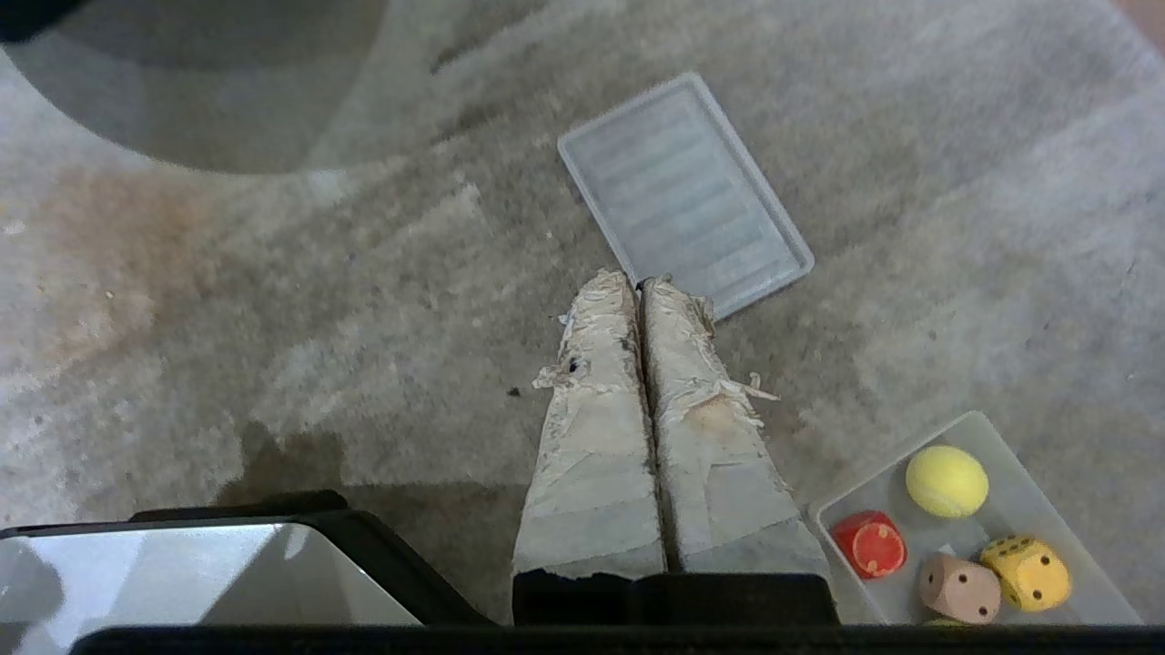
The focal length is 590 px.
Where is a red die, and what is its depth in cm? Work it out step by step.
Location: (867, 535)
Edges: (848, 559), (896, 527)
Apparent size = sqrt((896 - 848)^2 + (559 - 527)^2) = 58 px
True size: about 5.4 cm
Distance from the camera = focal length * true size / apparent size = 590 * 5.4 / 58 = 54.9 cm
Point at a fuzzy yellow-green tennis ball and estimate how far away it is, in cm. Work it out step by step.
Location: (944, 471)
Edges: (931, 513), (962, 450)
Apparent size = sqrt((962 - 931)^2 + (513 - 450)^2) = 70 px
True size: about 6.5 cm
Distance from the camera = focal length * true size / apparent size = 590 * 6.5 / 70 = 54.8 cm
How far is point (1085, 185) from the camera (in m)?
0.619
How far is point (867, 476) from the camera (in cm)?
58.3
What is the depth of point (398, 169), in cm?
70.9
